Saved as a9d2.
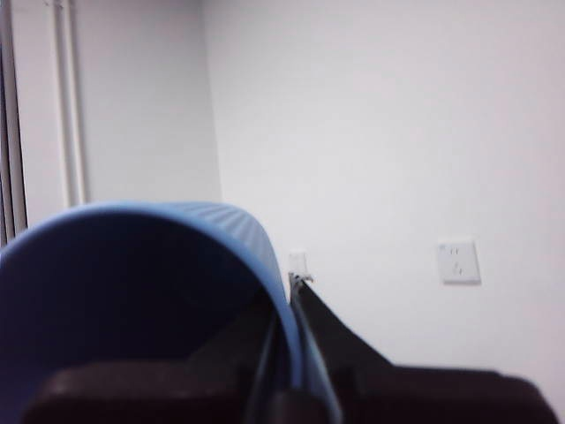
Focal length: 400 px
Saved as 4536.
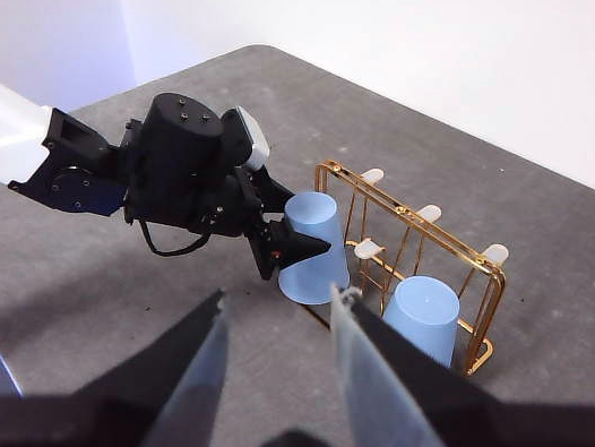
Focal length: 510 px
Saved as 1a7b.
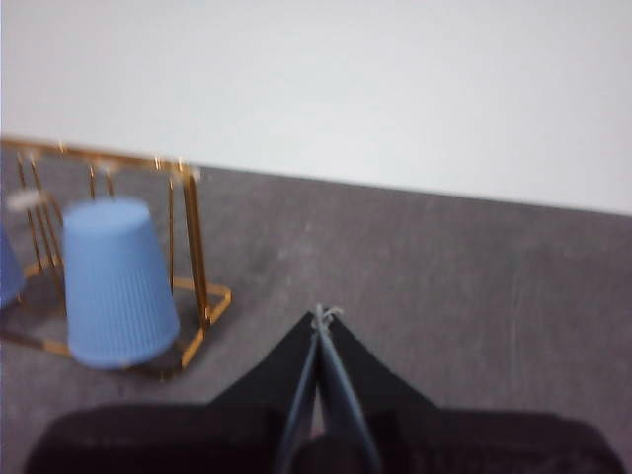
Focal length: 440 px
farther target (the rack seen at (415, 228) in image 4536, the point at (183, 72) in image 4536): point at (183, 72) in image 4536
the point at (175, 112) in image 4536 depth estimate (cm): 38
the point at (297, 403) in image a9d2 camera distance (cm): 7
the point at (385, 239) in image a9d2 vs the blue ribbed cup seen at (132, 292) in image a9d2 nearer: blue ribbed cup seen at (132, 292) in image a9d2
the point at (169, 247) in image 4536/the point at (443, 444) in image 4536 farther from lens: point at (169, 247) in image 4536
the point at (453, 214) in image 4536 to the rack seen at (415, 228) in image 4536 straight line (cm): 29
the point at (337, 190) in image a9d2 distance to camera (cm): 112
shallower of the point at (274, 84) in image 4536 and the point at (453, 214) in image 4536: point at (453, 214) in image 4536
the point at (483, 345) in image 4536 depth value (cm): 59
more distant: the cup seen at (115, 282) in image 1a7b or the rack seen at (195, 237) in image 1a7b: rack
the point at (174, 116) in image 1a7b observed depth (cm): 80
